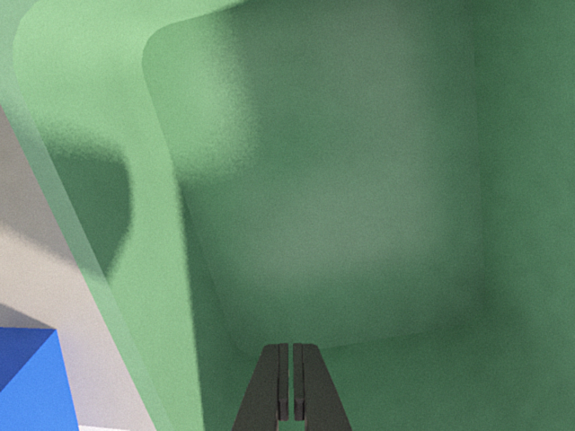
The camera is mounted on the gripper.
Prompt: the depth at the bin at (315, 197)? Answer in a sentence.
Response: I'd estimate 14 centimeters.

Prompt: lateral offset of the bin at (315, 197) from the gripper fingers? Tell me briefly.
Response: Best guess: 1 centimeter right.

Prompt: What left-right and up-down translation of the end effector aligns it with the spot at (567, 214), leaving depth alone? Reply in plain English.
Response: 6 centimeters right and 3 centimeters up to line up with the spot at (567, 214).

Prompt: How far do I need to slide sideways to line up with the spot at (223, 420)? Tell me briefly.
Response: Estimate: 2 centimeters left.

